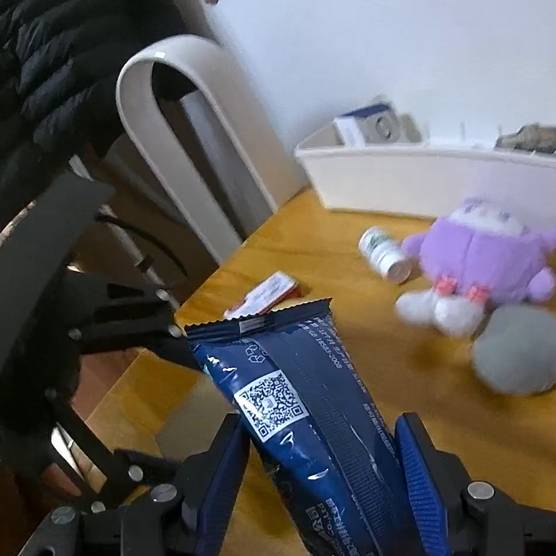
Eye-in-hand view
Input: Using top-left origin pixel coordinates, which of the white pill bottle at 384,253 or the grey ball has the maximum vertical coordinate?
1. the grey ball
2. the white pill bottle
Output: 1. the grey ball
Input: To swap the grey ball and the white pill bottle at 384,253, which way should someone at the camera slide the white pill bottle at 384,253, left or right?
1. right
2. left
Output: 1. right
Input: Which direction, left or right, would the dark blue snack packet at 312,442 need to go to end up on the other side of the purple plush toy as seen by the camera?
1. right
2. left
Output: 1. right
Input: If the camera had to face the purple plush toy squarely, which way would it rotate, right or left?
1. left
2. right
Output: 2. right
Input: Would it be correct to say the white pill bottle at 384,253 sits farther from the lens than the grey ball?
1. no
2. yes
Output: 2. yes
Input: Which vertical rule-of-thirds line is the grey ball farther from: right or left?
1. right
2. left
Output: 2. left
